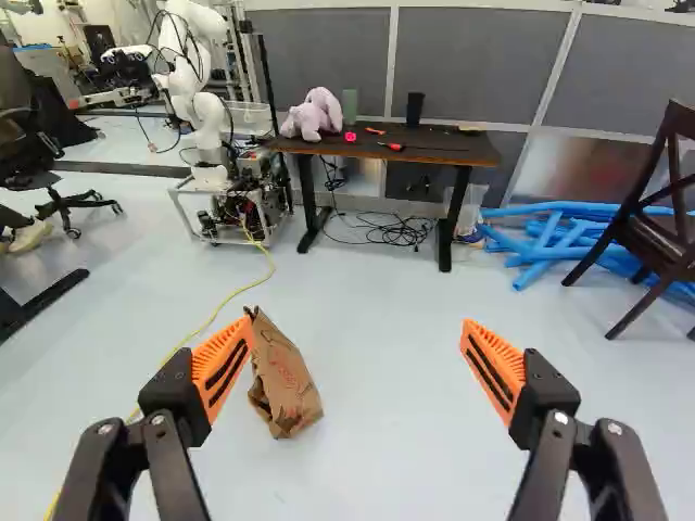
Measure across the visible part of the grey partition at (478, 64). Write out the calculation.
Physical span ≈ 83.8 cm
Edges: (395, 59), (552, 69)
Span in pixels = √((552 − 395)² + (69 − 59)²) = 157 px
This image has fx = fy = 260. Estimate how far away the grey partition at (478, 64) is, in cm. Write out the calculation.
Distance from the camera = focal length × physical span ÷ span in pixels = 260 × 83.8 ÷ 157 = 138.8 cm
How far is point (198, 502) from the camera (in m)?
0.079
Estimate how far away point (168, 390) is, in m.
0.115
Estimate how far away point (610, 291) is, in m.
1.416
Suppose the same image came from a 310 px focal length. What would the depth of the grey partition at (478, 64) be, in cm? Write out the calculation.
Distance from the camera = focal length × physical span ÷ span in pixels = 310 × 83.8 ÷ 157 = 165.5 cm
